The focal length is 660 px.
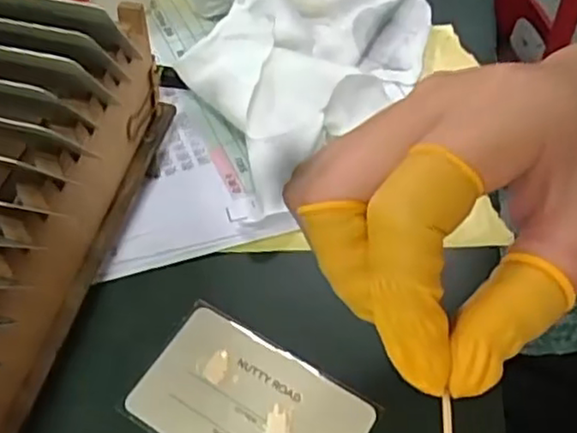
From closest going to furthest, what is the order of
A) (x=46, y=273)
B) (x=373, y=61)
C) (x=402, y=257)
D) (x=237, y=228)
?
(x=402, y=257) < (x=46, y=273) < (x=237, y=228) < (x=373, y=61)

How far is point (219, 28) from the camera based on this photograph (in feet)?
1.102

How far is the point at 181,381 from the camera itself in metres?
0.260

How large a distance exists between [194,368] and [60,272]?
6.6 cm

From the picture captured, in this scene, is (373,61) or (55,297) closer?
(55,297)

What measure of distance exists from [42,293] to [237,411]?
8.8cm

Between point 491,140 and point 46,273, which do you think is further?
point 46,273

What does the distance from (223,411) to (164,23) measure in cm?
23.7

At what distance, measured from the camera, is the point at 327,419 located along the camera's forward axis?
25.4 centimetres

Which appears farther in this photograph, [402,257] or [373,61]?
[373,61]

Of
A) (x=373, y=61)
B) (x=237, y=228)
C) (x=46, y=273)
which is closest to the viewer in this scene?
(x=46, y=273)

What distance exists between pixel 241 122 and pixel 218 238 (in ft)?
0.195

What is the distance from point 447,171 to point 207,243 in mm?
155

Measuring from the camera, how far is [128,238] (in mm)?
296

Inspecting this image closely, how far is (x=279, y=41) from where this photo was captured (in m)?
0.342

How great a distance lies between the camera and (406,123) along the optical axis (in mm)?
186

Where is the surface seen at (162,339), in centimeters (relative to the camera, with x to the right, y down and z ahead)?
(-5.3, 5.2, 27.2)

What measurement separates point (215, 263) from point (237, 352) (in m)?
0.046

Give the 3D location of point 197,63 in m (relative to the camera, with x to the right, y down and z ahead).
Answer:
(-0.046, -0.078, 0.334)

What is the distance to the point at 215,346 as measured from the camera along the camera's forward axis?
269mm

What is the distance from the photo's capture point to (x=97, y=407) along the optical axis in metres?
0.250

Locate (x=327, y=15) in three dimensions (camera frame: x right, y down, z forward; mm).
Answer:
(22, -115, 383)

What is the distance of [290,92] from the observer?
31.9cm
